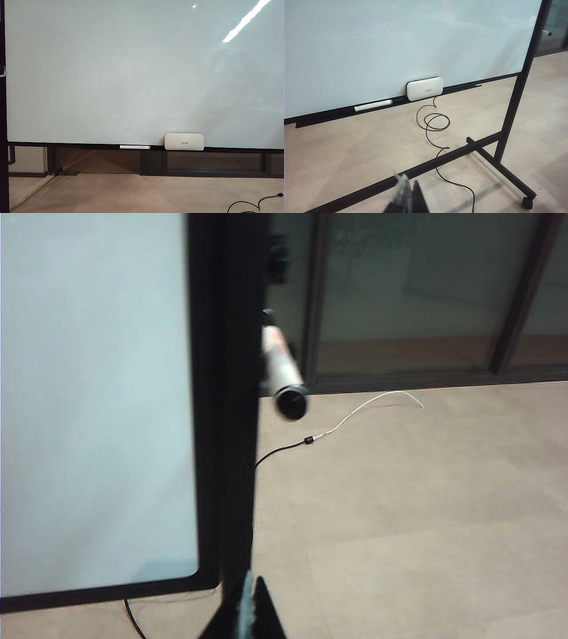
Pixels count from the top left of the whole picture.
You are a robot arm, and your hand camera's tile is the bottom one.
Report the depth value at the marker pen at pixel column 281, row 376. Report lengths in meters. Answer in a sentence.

The estimated depth of the marker pen at pixel column 281, row 376 from the camera is 0.189 meters.

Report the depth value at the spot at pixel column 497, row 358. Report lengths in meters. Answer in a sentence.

The estimated depth of the spot at pixel column 497, row 358 from the camera is 2.151 meters.

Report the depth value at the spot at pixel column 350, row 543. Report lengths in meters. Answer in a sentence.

The estimated depth of the spot at pixel column 350, row 543 from the camera is 1.250 meters.

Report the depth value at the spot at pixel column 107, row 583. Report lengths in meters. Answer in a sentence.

The estimated depth of the spot at pixel column 107, row 583 from the camera is 0.286 meters.

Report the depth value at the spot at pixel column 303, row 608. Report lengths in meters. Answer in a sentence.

The estimated depth of the spot at pixel column 303, row 608 from the camera is 1.044 meters.

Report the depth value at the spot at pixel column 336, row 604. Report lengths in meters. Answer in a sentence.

The estimated depth of the spot at pixel column 336, row 604 from the camera is 1.059 meters.

